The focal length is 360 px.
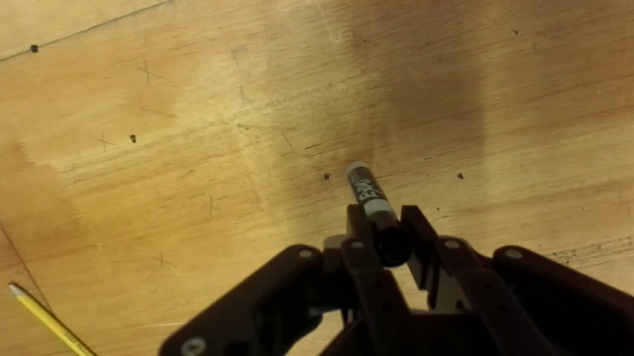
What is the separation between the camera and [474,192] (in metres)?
0.25

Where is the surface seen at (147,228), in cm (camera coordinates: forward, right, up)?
(28.4, -13.3, -3.8)

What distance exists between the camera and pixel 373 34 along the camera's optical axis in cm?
22.8

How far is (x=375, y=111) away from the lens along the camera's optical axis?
0.24 metres

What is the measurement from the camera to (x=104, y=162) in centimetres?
27.1

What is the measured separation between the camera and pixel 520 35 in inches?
8.70

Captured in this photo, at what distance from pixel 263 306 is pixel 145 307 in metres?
0.26

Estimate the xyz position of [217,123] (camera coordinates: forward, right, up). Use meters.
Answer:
(0.254, -0.071, 0.039)

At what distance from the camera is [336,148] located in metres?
0.25

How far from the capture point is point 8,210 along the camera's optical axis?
11.46 inches

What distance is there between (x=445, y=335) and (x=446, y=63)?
18.7 centimetres

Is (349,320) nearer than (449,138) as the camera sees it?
Yes

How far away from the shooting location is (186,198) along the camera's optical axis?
27.3 cm

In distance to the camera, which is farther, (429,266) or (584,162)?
(584,162)

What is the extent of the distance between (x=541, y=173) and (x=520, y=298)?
15.9cm

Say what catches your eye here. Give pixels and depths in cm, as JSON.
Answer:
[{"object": "marker", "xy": [367, 190], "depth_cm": 19.7}]

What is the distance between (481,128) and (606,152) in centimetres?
8.1

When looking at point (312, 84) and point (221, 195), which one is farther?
point (221, 195)
